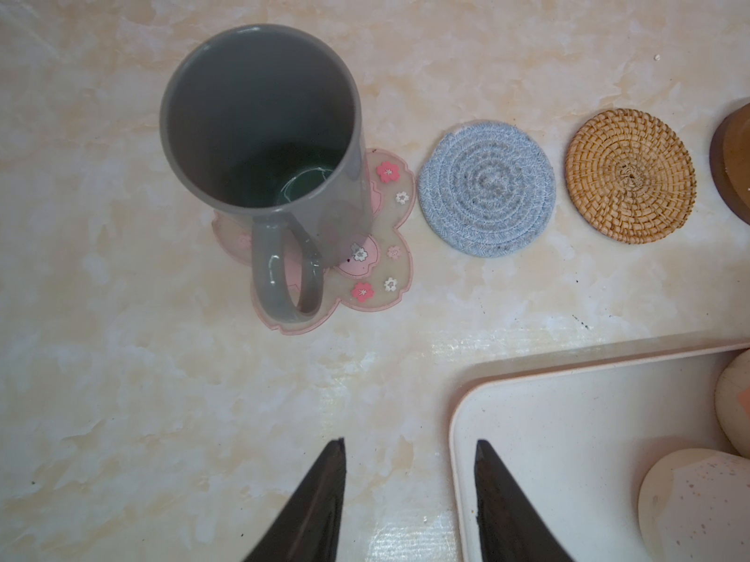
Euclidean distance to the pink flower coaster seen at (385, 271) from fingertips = 153 millimeters.
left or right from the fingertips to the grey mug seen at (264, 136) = Left.
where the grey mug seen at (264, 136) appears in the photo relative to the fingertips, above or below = Above.
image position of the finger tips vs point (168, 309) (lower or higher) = Lower.
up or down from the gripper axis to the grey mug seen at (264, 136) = Up.
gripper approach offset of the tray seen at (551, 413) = 96 millimeters.
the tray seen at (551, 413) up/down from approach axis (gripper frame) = Down by 95 millimeters.
